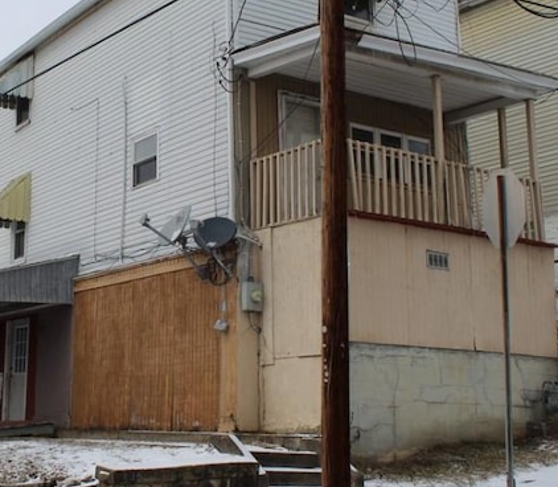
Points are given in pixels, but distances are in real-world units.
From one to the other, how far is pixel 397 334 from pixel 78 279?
23.4ft

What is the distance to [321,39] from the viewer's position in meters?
9.31

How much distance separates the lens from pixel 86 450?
1250cm

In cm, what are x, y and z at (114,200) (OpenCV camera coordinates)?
(-304, -79, 1759)

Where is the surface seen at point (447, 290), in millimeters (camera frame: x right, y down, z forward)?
(2469, 686, 14273)

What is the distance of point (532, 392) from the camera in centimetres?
1493

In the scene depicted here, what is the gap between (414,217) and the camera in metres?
15.2

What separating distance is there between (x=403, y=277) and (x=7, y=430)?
7.47 metres

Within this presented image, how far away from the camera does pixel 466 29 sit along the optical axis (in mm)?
24393

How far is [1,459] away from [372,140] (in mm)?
8130

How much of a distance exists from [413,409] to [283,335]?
2045mm

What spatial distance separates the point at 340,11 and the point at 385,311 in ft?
17.3

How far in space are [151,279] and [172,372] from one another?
1.73 meters

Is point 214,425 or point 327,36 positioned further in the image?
point 214,425

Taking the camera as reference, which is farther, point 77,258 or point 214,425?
point 77,258

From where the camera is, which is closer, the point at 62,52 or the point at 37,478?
the point at 37,478

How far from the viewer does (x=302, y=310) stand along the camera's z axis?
13357 mm

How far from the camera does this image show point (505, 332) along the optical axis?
10.2 metres

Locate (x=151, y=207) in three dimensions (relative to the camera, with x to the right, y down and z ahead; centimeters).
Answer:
(-221, -63, 1650)

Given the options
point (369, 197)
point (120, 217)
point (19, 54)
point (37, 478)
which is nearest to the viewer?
point (37, 478)

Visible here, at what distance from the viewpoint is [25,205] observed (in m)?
20.5

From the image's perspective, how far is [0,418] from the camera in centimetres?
1991

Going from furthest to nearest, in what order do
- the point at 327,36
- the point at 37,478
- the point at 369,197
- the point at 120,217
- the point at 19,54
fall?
1. the point at 19,54
2. the point at 120,217
3. the point at 369,197
4. the point at 37,478
5. the point at 327,36
